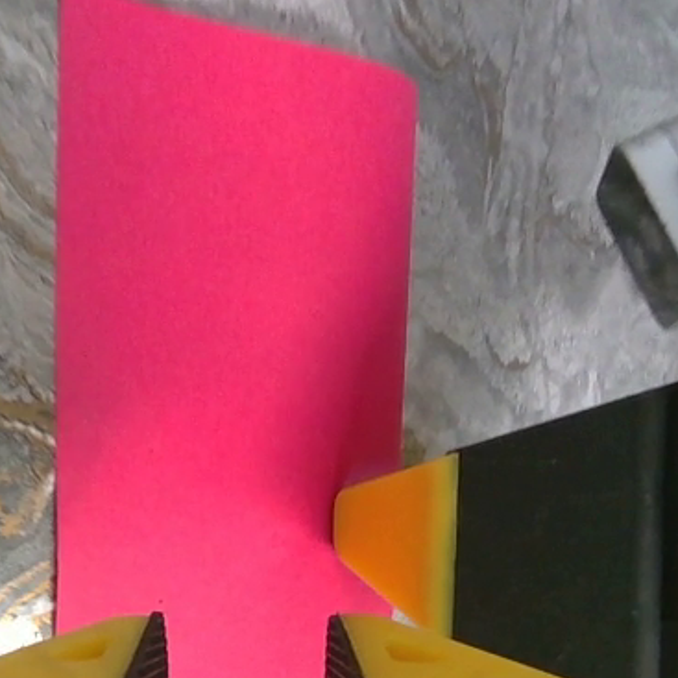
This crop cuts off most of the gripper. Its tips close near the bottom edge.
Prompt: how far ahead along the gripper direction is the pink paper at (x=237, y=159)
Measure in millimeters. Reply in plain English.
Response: Along where the gripper points, the separation between its tips and the pink paper is 80 mm.

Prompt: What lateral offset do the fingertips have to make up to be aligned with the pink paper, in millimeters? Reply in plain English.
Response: The left/right gap between the gripper fingers and the pink paper measures 2 mm to the left.

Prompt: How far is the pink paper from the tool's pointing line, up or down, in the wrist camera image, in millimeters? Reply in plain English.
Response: Measured in the wrist cam image, the pink paper's vertical distance from the end effector's aim line is 49 mm up.

